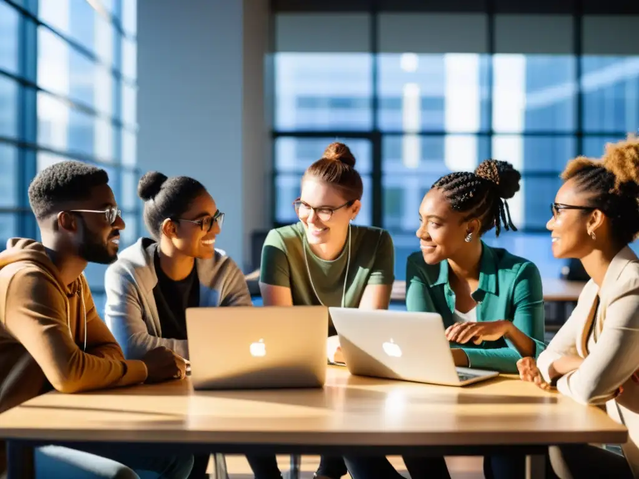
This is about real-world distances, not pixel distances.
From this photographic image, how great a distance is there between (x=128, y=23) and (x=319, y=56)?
227cm

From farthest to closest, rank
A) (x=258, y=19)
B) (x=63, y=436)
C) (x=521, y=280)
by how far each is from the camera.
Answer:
(x=258, y=19) → (x=521, y=280) → (x=63, y=436)

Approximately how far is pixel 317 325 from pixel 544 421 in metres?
0.55

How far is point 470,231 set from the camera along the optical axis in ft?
7.73

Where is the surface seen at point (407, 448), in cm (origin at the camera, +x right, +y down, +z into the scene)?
(17, 40, 148)

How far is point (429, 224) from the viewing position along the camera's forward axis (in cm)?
234

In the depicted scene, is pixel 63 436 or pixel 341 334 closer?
pixel 63 436

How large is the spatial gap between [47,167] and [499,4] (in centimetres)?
783

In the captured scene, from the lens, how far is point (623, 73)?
8.96 m

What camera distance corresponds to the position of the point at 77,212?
198cm

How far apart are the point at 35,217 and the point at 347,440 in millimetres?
1051

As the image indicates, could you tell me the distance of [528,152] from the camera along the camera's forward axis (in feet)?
29.3

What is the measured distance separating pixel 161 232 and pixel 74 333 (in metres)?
0.44

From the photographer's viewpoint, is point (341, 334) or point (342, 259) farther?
point (342, 259)

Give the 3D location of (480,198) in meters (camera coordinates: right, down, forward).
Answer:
(0.49, -0.13, 2.38)

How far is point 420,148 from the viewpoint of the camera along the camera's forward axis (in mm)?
8938

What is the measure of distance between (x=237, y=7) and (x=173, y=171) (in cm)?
166

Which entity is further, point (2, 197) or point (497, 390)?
point (2, 197)

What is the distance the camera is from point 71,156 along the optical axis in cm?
704

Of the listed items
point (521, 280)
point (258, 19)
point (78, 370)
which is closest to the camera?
point (78, 370)

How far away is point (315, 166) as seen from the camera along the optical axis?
259cm

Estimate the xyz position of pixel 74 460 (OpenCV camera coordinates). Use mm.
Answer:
(-537, 485, 1702)

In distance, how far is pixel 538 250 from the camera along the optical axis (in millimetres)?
8938
